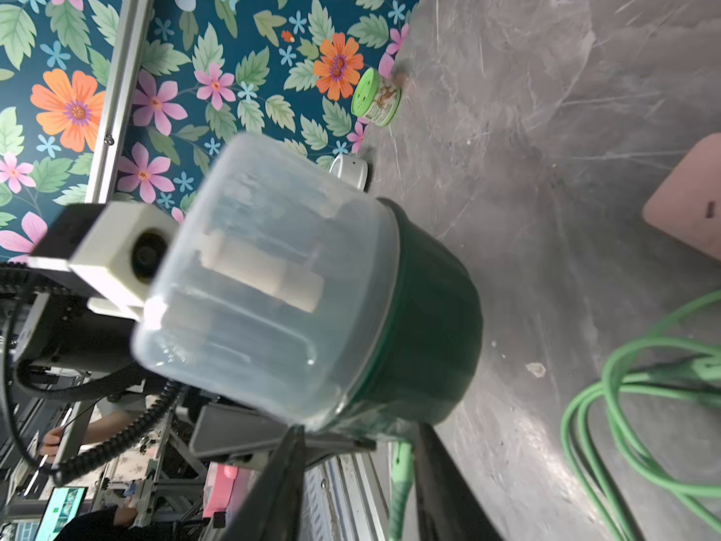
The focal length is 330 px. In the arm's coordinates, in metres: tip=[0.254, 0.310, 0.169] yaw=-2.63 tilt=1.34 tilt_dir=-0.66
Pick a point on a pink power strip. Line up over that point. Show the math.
Pink power strip: pixel (715, 205)
Spot straight below the gripper: (631, 478)
Offset right in the picture ≈ 0.086 m
Offset up in the picture ≈ 0.085 m
Picture right, in the arm's axes = (cos(yaw), sin(yaw)) = (cos(-2.63), sin(-2.63)) = (-0.872, -0.490)
Picture up, in the arm's axes = (-sin(yaw), cos(yaw)) = (0.490, -0.872)
Move = offset right * picture right + offset up * picture up = 0.086 * (-0.872, -0.490) + 0.085 * (0.490, -0.872) = (-0.033, -0.116) m
Target = tip + move = (0.254, 0.310) + (-0.033, -0.116) = (0.221, 0.194) m
Length of the move = sqrt((-0.033)^2 + (-0.116)^2) = 0.121 m
Lined up to begin with (within 0.02 m)? 0.121 >= 0.02, so no
